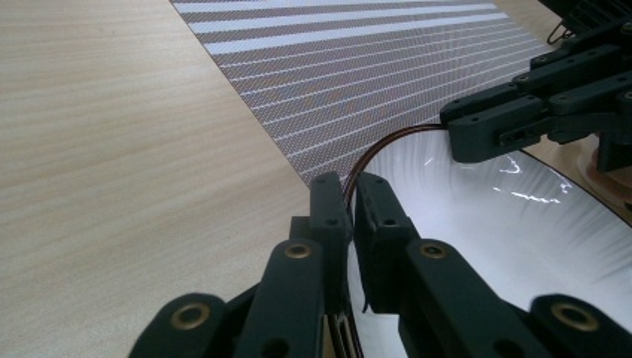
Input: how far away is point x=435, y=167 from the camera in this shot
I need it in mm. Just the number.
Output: 180
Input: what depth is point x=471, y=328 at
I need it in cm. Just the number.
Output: 4.8
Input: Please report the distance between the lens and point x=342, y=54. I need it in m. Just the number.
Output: 0.259
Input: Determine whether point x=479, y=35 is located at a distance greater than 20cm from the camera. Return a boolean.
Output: true
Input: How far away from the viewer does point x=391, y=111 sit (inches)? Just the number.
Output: 9.4
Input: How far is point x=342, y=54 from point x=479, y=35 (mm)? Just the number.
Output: 224
